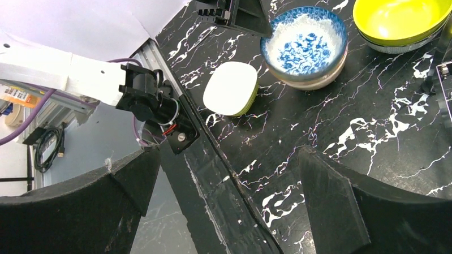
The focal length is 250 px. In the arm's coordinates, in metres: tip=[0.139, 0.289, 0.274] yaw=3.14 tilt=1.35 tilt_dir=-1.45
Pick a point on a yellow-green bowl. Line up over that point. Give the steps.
Yellow-green bowl: pixel (402, 10)
Spot straight below the gripper: (321, 199)
Offset right in the image ≈ 0.163 m
Offset up in the image ≈ 0.244 m
Image right, in the arm's axes = (cos(yaw), sin(yaw)) = (cos(3.14), sin(3.14)) = (-1.000, 0.002)
Image up, in the arm's axes = (-sin(yaw), cos(yaw)) = (-0.002, -1.000)
Move = offset right × image right + offset up × image up = 0.163 × (-1.000, 0.002) + 0.244 × (-0.002, -1.000) = (-0.163, -0.244) m
Target = tip + move = (0.139, 0.289) + (-0.163, -0.244) = (-0.024, 0.045) m
Distance to move = √((-0.163)² + (-0.244)²) = 0.293 m
Lined up before the move (within 0.02 m)? 0.293 ≥ 0.02, so no
